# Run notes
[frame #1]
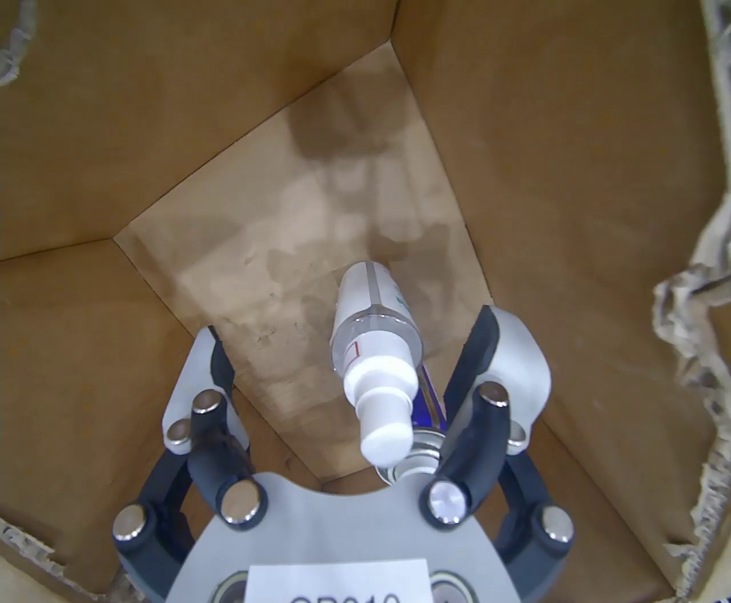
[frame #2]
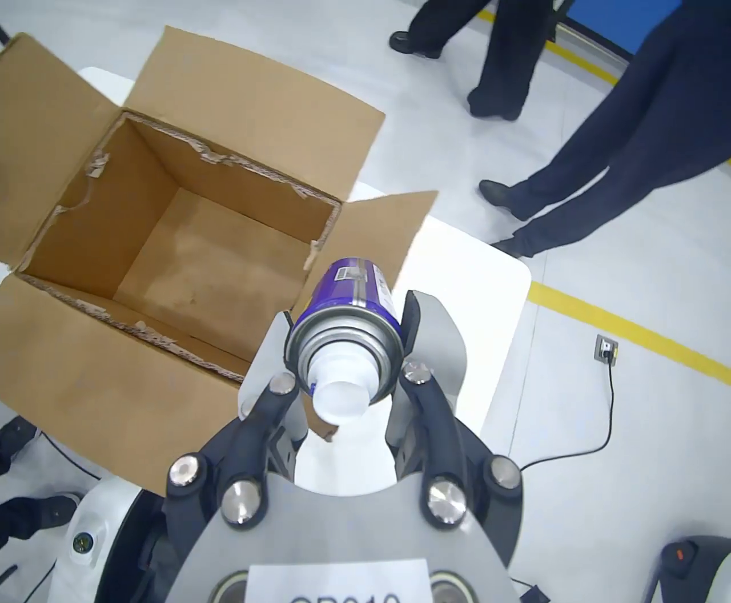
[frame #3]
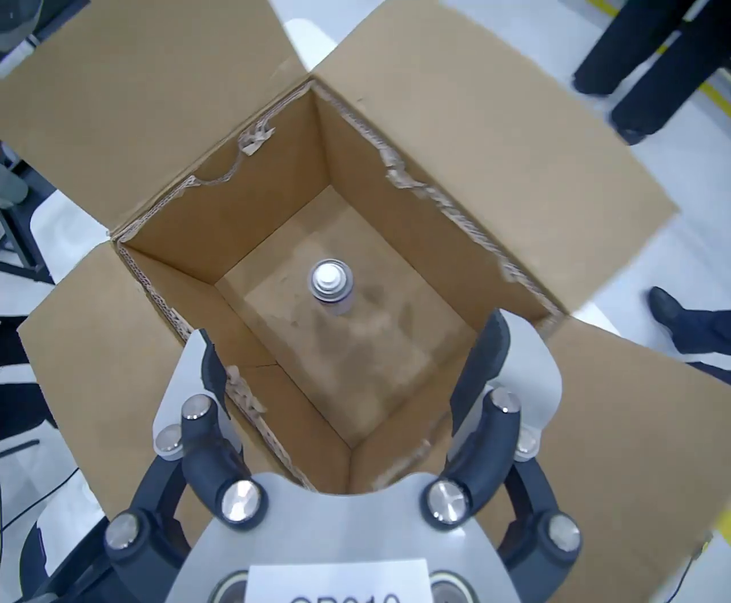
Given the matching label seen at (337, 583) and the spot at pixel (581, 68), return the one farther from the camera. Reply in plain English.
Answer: Of the matching label seen at (337, 583) and the spot at pixel (581, 68), the camera is farther from the spot at pixel (581, 68).
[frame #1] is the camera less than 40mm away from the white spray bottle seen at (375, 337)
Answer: no
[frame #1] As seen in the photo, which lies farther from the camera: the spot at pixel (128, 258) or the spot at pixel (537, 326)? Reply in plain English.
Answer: Of the two, the spot at pixel (128, 258) and the spot at pixel (537, 326), the farther is the spot at pixel (128, 258).
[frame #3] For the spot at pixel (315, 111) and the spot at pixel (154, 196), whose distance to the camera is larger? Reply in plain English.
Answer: As for the spot at pixel (315, 111) and the spot at pixel (154, 196), the farther away is the spot at pixel (315, 111).
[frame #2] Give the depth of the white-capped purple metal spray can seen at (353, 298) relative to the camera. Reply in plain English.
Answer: The estimated depth of the white-capped purple metal spray can seen at (353, 298) from the camera is 100mm.
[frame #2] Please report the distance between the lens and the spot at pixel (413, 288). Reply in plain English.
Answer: The spot at pixel (413, 288) has a depth from the camera of 481mm.
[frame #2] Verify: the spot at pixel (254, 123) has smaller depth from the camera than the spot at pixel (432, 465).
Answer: no
